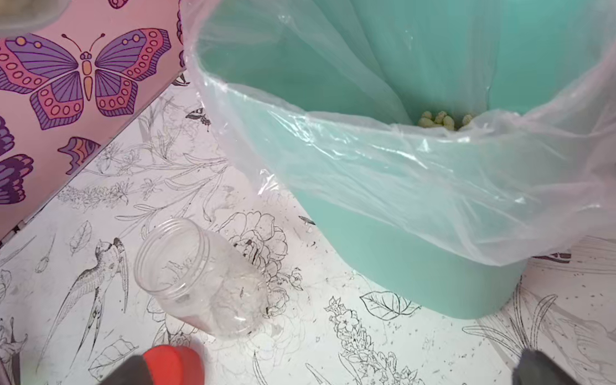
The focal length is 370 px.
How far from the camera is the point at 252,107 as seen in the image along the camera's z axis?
0.17 m

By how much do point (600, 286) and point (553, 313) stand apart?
4.7cm

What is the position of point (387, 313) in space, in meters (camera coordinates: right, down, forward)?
(0.078, 0.107, 0.362)

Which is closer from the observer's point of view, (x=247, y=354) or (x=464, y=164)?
(x=464, y=164)

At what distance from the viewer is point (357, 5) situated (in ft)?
0.99

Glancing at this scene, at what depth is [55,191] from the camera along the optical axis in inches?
27.84

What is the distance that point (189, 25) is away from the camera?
0.22 m

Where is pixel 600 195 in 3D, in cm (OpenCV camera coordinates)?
(9.7, 0.1, 11.8)

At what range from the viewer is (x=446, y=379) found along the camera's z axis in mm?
319

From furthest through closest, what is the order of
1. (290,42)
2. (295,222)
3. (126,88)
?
(126,88), (295,222), (290,42)

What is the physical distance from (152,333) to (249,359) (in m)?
0.13

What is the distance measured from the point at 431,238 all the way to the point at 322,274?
24.2 cm

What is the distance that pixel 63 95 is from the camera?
2.136 ft

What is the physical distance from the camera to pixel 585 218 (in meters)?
0.12

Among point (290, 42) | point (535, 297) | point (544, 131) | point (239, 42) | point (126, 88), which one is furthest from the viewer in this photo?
point (126, 88)

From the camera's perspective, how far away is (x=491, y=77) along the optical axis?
324 millimetres

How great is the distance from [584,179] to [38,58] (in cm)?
73.3

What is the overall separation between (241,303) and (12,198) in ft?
1.74

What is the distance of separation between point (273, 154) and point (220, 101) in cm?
3.6

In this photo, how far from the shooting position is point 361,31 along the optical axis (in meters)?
0.31

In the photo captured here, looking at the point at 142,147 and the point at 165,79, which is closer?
the point at 142,147

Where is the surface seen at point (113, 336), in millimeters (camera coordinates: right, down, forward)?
(-221, 151, 457)

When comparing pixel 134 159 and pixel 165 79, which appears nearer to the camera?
pixel 134 159
